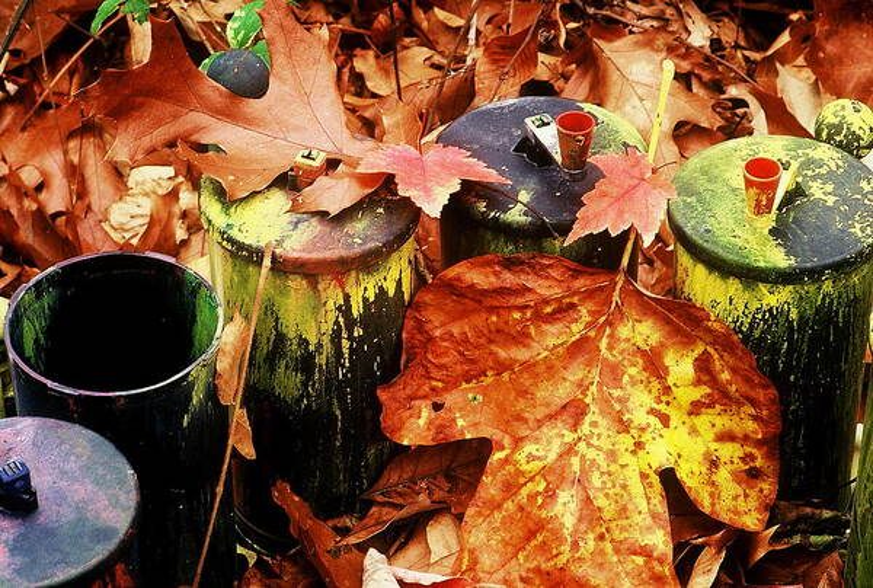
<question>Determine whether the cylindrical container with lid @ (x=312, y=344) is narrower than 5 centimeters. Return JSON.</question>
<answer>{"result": false}</answer>
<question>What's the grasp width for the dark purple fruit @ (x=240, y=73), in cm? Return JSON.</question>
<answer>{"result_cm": 2.5}</answer>
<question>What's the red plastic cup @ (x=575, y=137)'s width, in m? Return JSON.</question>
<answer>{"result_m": 0.015}</answer>
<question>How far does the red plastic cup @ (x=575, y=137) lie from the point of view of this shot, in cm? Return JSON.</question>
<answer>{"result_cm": 79.9}</answer>
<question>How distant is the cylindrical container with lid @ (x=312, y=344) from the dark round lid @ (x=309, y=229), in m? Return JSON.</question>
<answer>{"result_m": 0.050}</answer>
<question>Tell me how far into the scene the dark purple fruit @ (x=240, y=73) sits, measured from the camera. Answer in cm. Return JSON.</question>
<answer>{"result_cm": 82.1}</answer>
